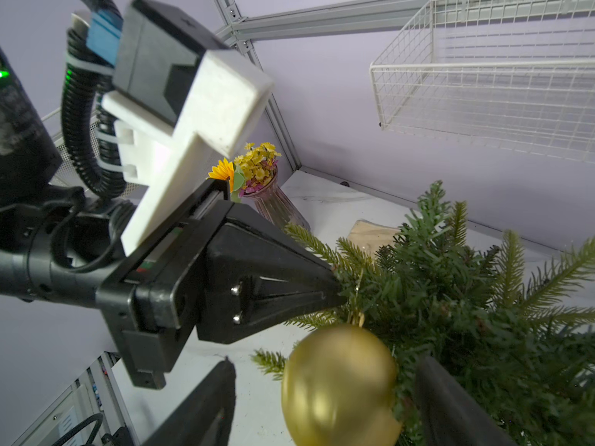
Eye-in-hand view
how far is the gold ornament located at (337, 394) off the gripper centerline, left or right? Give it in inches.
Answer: right: 0.2
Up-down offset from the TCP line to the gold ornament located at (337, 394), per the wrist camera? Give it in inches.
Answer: down: 0.5
